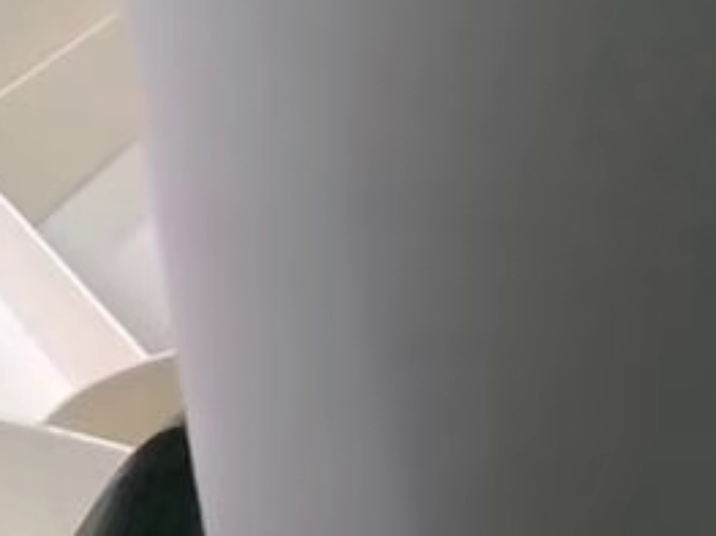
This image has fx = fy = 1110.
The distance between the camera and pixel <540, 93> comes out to 4.7 centimetres.
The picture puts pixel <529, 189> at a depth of 4.9 centimetres.
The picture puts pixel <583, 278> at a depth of 5.0 centimetres.
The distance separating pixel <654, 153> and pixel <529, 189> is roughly 0.6 centimetres.
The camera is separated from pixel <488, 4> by 4.5 centimetres.
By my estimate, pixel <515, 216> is 4.9 centimetres from the camera.
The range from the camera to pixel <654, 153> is 4.7 centimetres.
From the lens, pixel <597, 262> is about 5.0 centimetres away.
